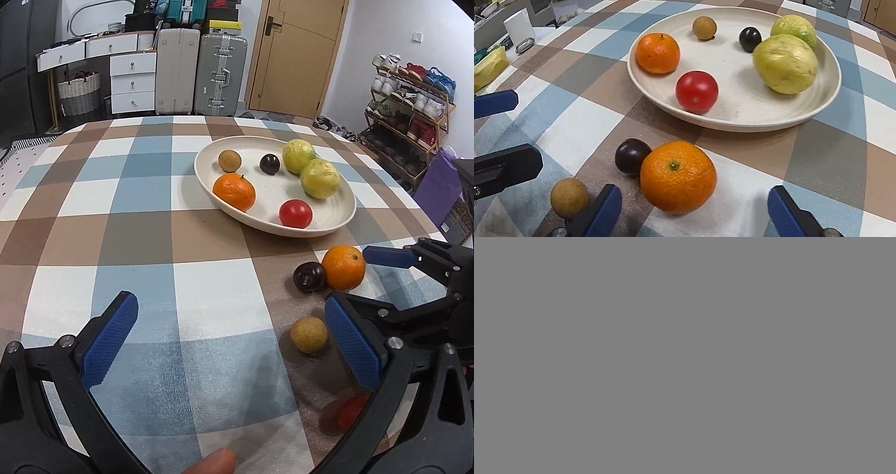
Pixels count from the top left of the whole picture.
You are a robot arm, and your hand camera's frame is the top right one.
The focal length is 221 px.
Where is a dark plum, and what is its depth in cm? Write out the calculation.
Position in the image: (631, 156)
Endpoints: (622, 173), (639, 140)
Span in pixels = √((639 − 622)² + (173 − 140)²) = 37 px
Actual span ≈ 2.2 cm
Distance from the camera = focal length × actual span ÷ span in pixels = 221 × 2.2 ÷ 37 = 13.1 cm
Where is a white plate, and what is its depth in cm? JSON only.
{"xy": [826, 99], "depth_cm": 13.8}
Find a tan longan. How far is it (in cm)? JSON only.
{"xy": [569, 197], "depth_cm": 10.9}
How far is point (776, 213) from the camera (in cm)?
9.8
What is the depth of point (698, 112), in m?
0.153
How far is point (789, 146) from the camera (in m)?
0.143
